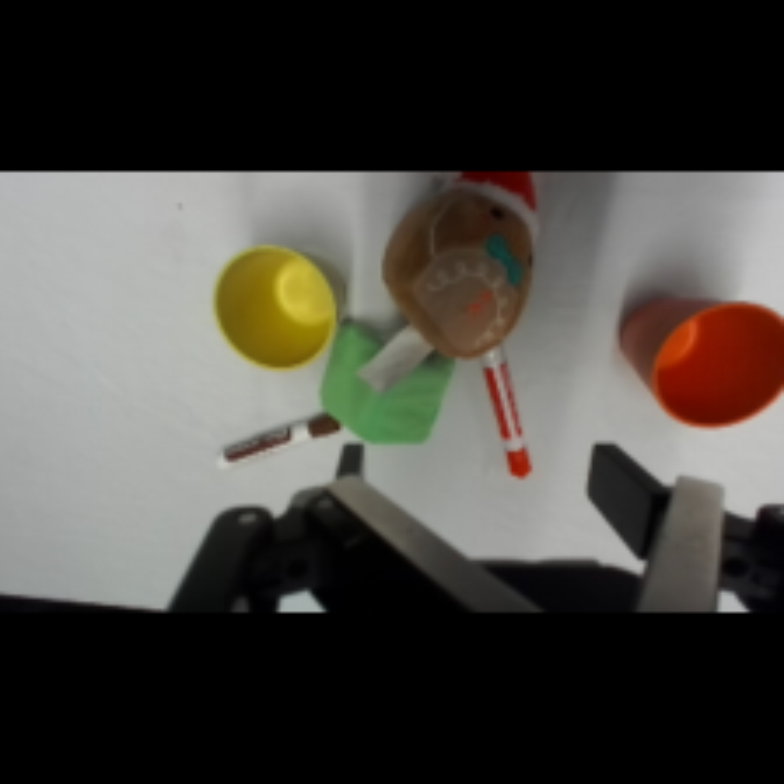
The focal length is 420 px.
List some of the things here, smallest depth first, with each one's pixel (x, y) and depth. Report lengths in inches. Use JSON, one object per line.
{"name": "brown plush toy", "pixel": [460, 264], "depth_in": 9.5}
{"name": "orange cup", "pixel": [705, 362], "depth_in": 12.0}
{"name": "red marker", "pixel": [495, 365], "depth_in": 12.8}
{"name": "yellow cup", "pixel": [274, 306], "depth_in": 13.1}
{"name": "green cloth", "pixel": [404, 414], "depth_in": 13.1}
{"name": "brown marker", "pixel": [250, 449], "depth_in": 14.8}

